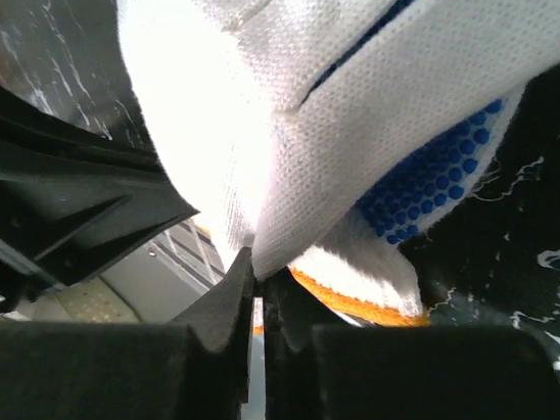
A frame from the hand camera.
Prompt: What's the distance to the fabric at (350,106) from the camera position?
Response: I'd estimate 8.4 cm.

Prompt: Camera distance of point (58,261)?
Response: 17.7 cm, roughly.

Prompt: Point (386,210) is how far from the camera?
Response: I'd estimate 11.0 cm.

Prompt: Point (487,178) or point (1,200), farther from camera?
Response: Point (1,200) sits farther back.

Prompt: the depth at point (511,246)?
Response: 10.4 cm from the camera.

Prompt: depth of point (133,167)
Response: About 17.2 cm.

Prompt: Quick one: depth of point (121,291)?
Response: Maybe 68.0 cm.

